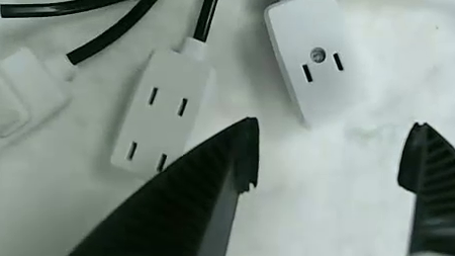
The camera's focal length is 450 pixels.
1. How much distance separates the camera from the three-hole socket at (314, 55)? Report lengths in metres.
0.169
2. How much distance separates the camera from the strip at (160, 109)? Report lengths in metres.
0.170
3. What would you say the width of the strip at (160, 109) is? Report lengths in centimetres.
2.6
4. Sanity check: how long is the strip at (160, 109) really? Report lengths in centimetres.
5.5
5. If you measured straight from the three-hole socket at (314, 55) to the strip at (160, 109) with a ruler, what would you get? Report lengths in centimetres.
6.1
